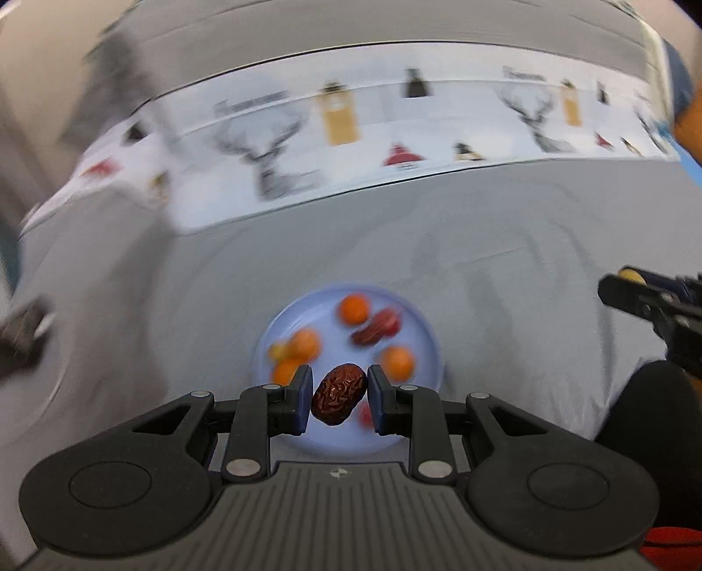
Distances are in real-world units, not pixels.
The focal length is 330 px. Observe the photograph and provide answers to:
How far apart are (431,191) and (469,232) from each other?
11.2 cm

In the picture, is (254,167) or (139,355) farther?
(254,167)

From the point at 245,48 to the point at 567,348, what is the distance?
69.1 cm

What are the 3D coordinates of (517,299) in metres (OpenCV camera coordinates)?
(0.228, 0.008, 0.381)

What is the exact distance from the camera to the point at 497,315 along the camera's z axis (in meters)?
0.370

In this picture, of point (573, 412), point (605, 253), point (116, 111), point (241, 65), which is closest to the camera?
point (573, 412)

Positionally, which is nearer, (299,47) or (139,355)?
(139,355)

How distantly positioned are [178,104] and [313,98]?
25.8 cm

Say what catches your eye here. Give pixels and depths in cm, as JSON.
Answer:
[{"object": "pale blue plate", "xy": [424, 327], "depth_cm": 35.4}, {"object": "dark red fruit", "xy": [364, 337], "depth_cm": 36.1}]

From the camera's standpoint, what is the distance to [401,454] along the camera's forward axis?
0.941 ft

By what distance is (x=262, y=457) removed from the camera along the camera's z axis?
0.065 m

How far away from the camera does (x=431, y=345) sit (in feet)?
1.116

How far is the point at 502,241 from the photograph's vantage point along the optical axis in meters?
0.444

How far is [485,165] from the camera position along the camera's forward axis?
0.556 metres

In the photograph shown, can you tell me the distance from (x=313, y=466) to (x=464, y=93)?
72.8 centimetres

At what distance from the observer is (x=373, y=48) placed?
1.626 ft

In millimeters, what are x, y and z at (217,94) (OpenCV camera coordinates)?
(-228, -364, 486)

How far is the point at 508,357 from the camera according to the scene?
1.096 feet
